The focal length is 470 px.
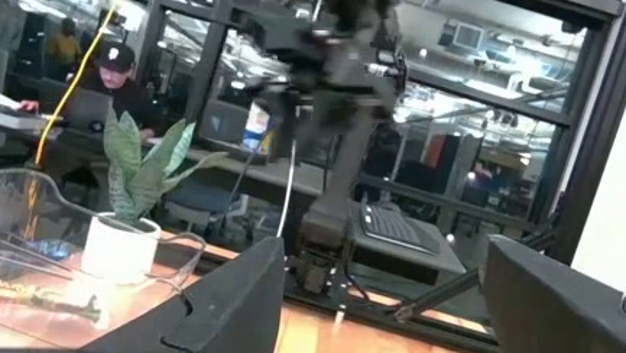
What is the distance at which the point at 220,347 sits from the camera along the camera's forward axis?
0.223 feet

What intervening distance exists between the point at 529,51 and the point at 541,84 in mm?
259

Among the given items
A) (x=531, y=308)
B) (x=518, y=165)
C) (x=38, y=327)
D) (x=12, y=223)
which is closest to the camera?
(x=531, y=308)

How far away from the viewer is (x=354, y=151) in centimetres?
75.6

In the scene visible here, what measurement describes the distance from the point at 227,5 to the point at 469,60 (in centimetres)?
267.5

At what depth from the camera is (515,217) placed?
346.5 cm

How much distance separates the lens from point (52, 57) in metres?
3.566

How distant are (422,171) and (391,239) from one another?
245.4cm

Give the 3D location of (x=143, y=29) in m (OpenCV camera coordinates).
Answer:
(-1.238, -1.077, 3.469)

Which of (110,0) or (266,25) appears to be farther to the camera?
(110,0)

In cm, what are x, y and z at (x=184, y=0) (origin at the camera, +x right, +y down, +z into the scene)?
(-93.2, -127.7, 343.2)

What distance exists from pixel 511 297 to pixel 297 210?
0.982 meters

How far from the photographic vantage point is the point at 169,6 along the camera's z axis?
135.58 inches

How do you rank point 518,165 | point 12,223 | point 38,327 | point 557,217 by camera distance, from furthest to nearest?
point 518,165 → point 557,217 → point 12,223 → point 38,327

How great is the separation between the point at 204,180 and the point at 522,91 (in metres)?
2.983

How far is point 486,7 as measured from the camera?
337.3cm

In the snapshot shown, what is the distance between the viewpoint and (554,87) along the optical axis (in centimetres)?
338.8

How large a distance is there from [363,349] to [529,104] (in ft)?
10.634

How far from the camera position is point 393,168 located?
3522mm

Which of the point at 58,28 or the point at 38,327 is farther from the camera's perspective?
the point at 58,28

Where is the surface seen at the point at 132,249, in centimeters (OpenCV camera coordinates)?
(-25.3, 10.3, 66.3)

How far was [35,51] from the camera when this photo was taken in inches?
140.71

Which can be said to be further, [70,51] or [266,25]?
[70,51]
